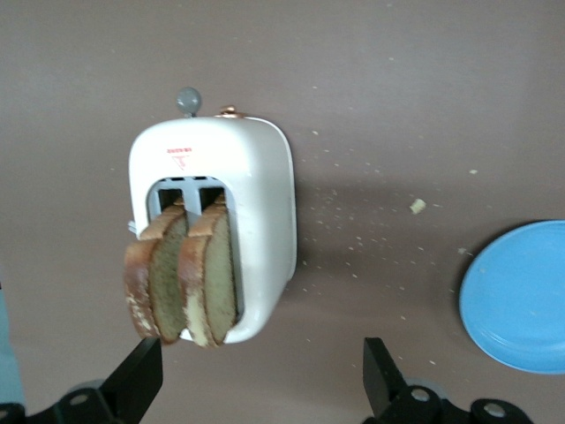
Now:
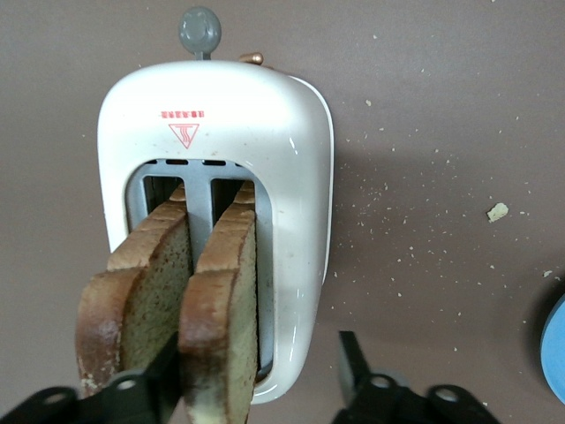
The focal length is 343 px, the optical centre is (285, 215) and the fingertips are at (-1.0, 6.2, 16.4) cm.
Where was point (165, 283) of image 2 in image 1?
[172, 251]
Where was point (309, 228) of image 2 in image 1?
[261, 215]
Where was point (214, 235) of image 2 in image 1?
[199, 219]
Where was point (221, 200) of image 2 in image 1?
[207, 202]
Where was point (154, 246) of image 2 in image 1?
[165, 227]
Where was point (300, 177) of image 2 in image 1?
[252, 184]
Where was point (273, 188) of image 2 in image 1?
[235, 191]
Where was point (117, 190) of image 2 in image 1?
[142, 199]
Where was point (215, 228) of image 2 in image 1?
[201, 216]
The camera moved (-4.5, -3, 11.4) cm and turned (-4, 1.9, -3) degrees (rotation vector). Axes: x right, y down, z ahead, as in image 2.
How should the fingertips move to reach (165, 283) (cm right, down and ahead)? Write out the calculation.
Same point in image 1: (172, 251)
Lens distortion: small
Corrected for the turn = (172, 251) rotated by (4, -1.9, 3) degrees = (159, 221)
Disparity in y = 221 - 283 = -62 px
Pixels from centre = 221 - 215 = 6 px
Depth = (focal length * move down - pixels from centre * move ahead) / disparity = (343 * (-3) - 6 * 11.4) / (-62) = (-1029 - 68.4) / (-62) = -1097.4 / (-62) = 17.7 cm
Right of the camera = (x - centre x) * depth / focal length = (165 - 285) * 17.7 / 343 = -6.2 cm
Down from the camera = (y - centre y) * depth / focal length = (283 - 215) * 17.7 / 343 = 3.5 cm
From the fingertips = (right, down, depth) - fingertips = (-6.2, 3.5, 17.7) - (-1.0, 6.2, 16.4) = (-5.2, -2.7, 1.3) cm
Between the fingers? no
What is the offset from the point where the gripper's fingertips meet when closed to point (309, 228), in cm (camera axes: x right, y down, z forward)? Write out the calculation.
Same point in image 1: (261, 215)
Lens distortion: small
Corrected for the turn = (261, 215) rotated by (4, -1.9, 3) degrees = (250, 189)
Disparity in x = 250 - 309 = -59 px
Pixels from centre = 250 - 285 = -35 px
Depth = (focal length * move right - pixels from centre * move ahead) / disparity = (343 * (-4.5) - (-35) * 11.4) / (-59) = (-1543.5 - (-399)) / (-59) = -1144.5 / (-59) = 19.4 cm
Right of the camera = (x - centre x) * depth / focal length = (309 - 285) * 19.4 / 343 = 1.4 cm
Down from the camera = (y - centre y) * depth / focal length = (228 - 215) * 19.4 / 343 = 0.7 cm
From the fingertips = (right, down, depth) - fingertips = (1.4, 0.7, 19.4) - (-1.0, 6.2, 16.4) = (2.4, -5.5, 3.0) cm
Between the fingers? no
